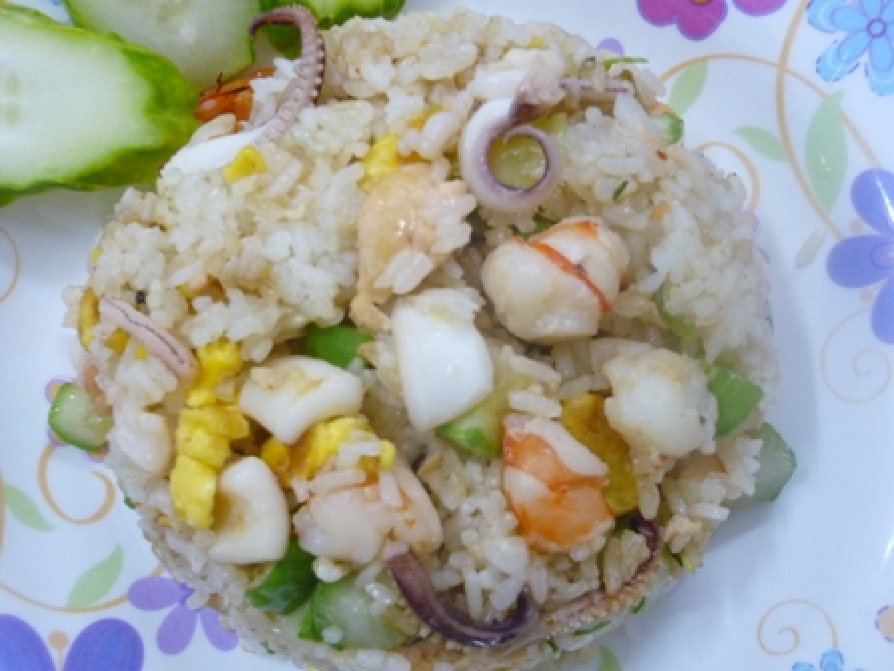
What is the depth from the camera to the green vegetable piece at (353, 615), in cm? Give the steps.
Edge pixels: (298, 634), (403, 634)
Physical size parallel to the image plane ≈ 2.5 cm
Size in the image = 403 − 298 = 105 px
Focal length ≈ 1080 px
Distance = focal length × physical size ÷ size in the image = 1080 × 2.5 ÷ 105 = 25.7 cm
